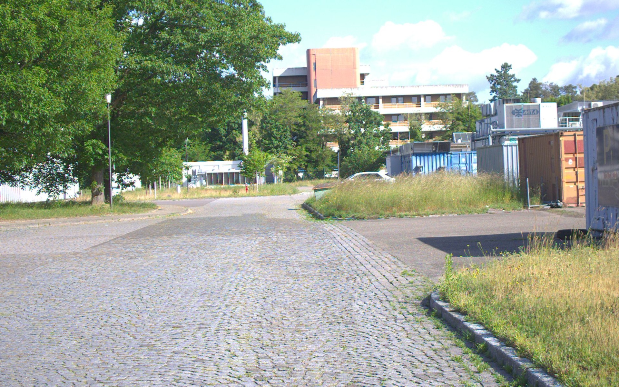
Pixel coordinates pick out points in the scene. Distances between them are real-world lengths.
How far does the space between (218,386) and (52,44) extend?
31426 mm

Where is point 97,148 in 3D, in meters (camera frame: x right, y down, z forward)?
(-9.98, -1.95, 52.38)

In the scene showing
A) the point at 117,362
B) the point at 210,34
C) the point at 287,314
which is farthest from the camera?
the point at 210,34

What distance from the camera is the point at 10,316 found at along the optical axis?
12453 mm

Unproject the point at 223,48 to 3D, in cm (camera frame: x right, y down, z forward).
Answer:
(-385, -645, 5088)

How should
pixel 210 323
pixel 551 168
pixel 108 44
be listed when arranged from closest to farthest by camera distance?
1. pixel 210 323
2. pixel 551 168
3. pixel 108 44

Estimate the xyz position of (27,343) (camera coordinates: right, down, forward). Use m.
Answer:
(-2.62, 1.44, 10.37)

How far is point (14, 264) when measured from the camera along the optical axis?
1975cm

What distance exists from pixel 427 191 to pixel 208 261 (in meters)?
18.7

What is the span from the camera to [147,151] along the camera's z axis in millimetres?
59378

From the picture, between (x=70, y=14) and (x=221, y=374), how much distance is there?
32346 mm

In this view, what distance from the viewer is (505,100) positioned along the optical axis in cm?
7590

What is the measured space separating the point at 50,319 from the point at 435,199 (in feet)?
86.0

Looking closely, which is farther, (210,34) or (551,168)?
(210,34)

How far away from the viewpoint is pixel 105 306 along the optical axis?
42.6 feet

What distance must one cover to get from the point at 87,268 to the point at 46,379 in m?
10.3

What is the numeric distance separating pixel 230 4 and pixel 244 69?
3.16 meters

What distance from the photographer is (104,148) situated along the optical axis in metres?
52.4

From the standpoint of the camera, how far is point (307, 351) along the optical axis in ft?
31.5

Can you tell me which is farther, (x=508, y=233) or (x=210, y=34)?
(x=210, y=34)

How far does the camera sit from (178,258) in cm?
2059

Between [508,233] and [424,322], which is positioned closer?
[424,322]

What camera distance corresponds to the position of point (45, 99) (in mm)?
38453
